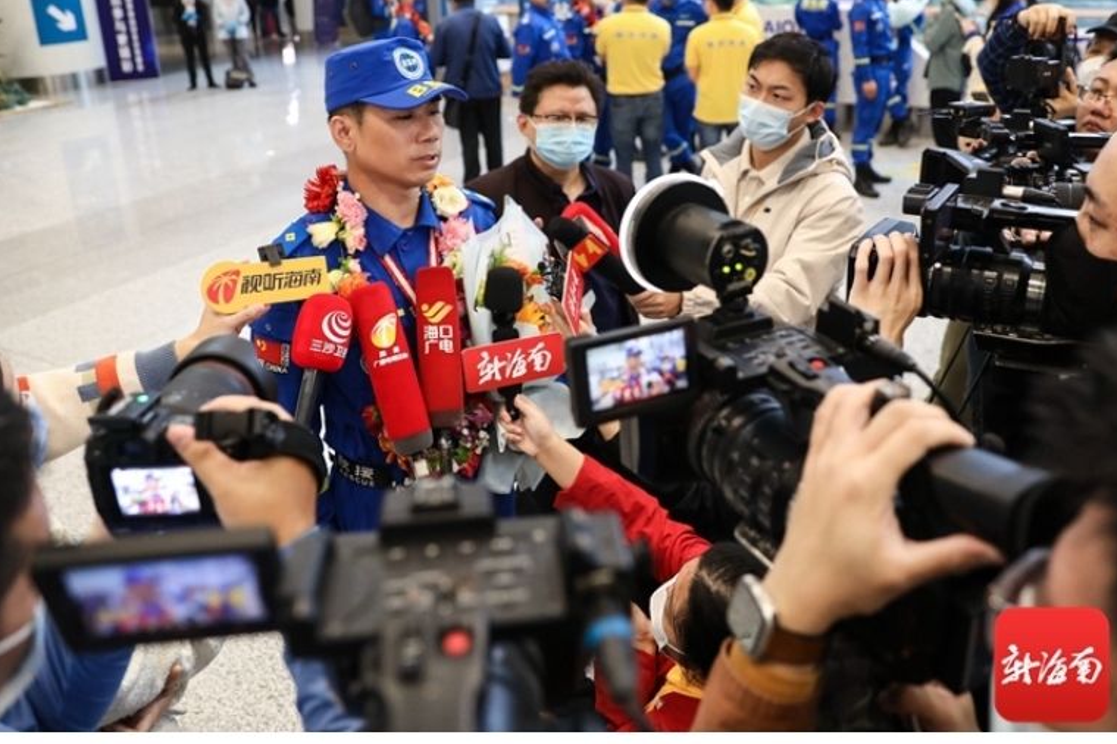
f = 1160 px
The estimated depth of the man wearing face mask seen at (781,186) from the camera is 2.41 m.
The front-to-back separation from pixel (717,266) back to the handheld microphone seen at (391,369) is 0.43 m.
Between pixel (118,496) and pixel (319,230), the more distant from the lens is pixel (319,230).
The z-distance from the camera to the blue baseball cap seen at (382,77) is 1.90 m.
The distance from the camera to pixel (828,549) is 0.93 m.
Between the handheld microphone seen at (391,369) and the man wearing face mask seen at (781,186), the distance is 1.06 m.
